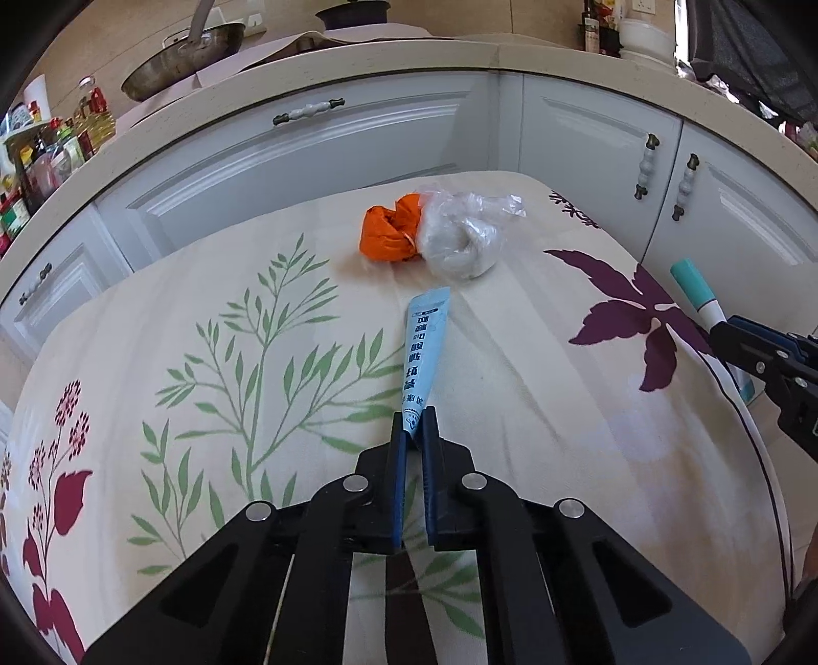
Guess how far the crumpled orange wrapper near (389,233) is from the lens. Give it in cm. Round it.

about 17cm

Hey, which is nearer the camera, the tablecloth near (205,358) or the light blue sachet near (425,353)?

the light blue sachet

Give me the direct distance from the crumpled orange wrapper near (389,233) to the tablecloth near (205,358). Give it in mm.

about 136mm

